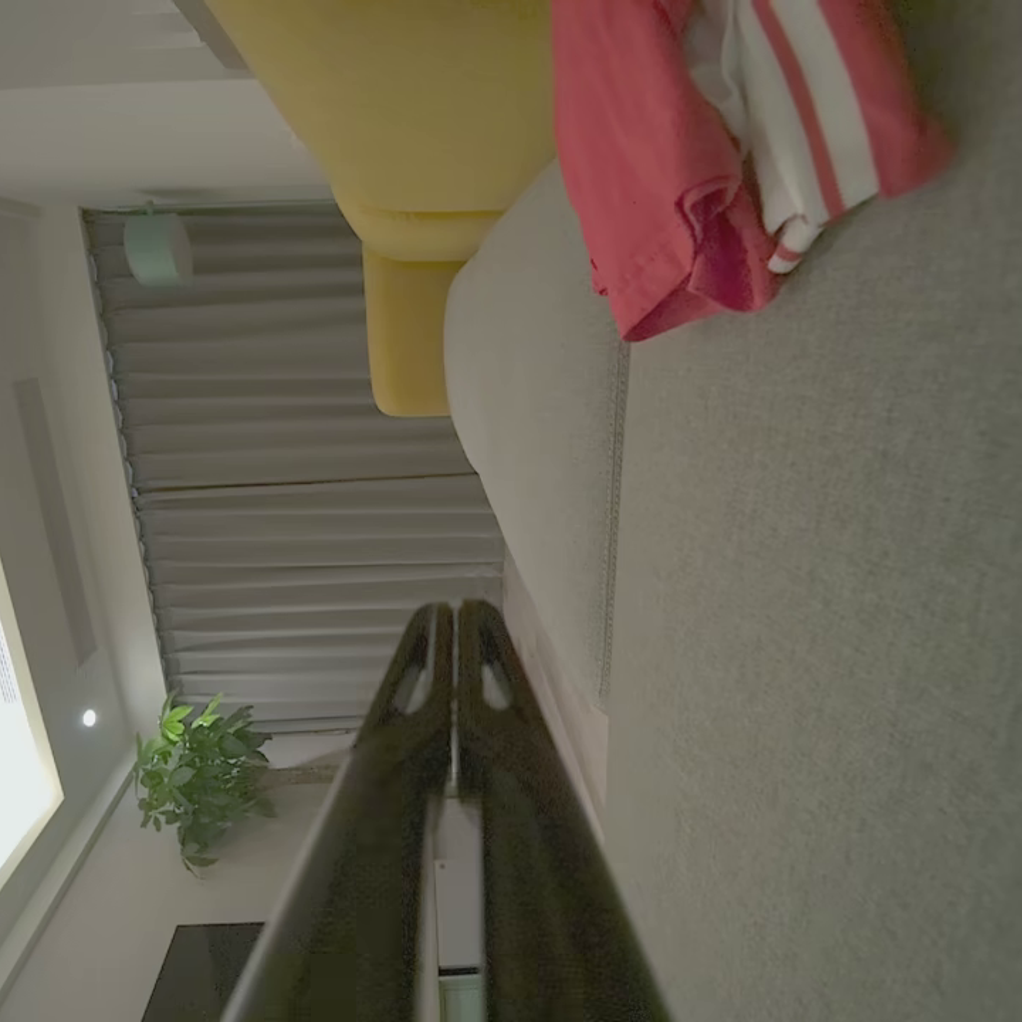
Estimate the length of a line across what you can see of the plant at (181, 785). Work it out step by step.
Real size ≈ 58.6 cm
Edge pixels: (138, 791), (260, 777)
Apparent size = √((260 − 138)² + (791 − 777)²) = 123 px
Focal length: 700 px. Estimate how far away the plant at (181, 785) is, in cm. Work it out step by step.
Distance = focal length × real size ÷ apparent size = 700 × 58.6 ÷ 123 = 333.5 cm
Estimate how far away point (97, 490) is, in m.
3.704
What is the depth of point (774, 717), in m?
0.217
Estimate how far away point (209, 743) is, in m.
3.500
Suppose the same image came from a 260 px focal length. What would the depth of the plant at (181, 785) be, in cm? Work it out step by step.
Distance = focal length × real size ÷ apparent size = 260 × 58.6 ÷ 123 = 123.9 cm
